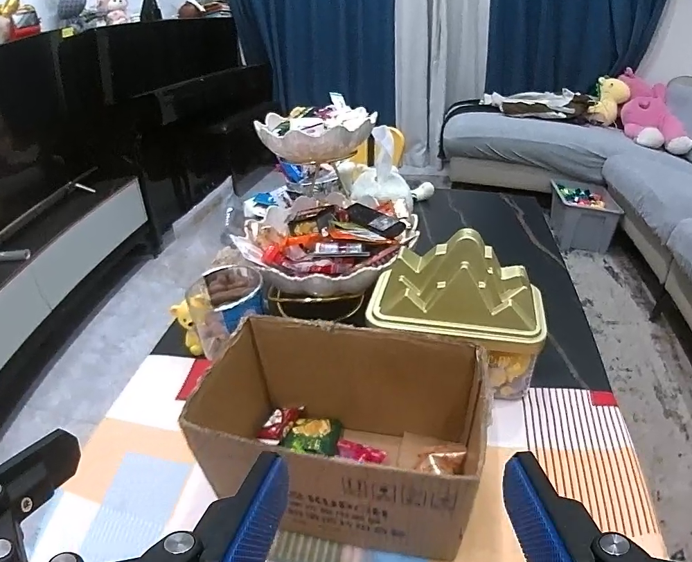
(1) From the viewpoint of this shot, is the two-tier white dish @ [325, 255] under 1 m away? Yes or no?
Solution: yes
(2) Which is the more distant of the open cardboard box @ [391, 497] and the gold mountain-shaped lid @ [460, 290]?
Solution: The gold mountain-shaped lid lies farther out.
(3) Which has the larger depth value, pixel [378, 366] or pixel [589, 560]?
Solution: Pixel [378, 366] is further away.
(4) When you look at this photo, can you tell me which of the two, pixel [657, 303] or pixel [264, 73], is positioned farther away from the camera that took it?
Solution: Pixel [264, 73] is further away.
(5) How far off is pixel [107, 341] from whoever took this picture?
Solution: I'd say 1.33 m.
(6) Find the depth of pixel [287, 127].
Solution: Somewhere near 0.65 m.
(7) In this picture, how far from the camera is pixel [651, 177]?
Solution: Looks like 1.25 m.
